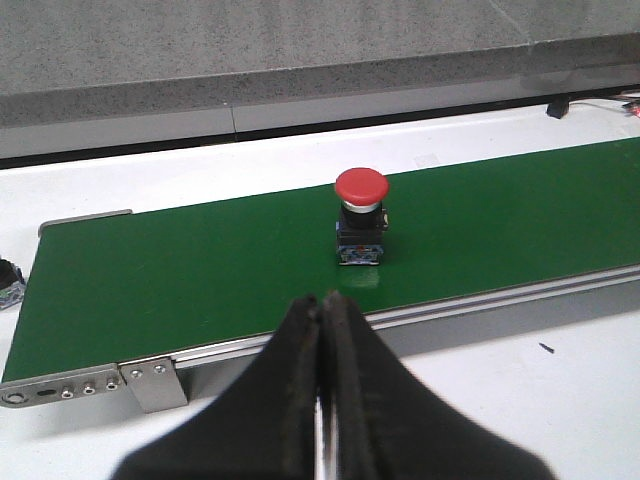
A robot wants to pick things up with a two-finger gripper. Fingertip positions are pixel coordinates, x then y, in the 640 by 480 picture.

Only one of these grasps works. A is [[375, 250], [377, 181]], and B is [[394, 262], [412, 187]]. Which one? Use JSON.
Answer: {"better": "A", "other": "slips"}

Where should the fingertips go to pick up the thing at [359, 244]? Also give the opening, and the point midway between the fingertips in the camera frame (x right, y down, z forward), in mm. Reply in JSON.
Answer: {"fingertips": [[319, 211], [400, 214]], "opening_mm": 59, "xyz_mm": [29, -4, 358]}

